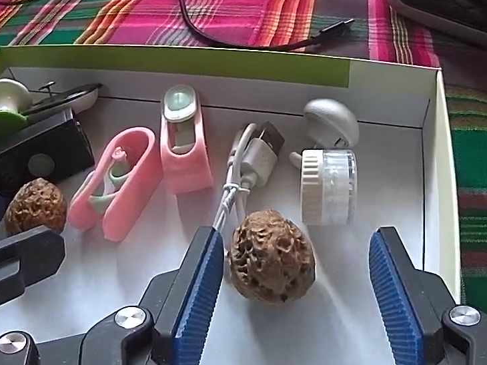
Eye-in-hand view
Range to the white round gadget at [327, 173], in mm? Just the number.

136

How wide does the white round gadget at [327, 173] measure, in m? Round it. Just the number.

0.02

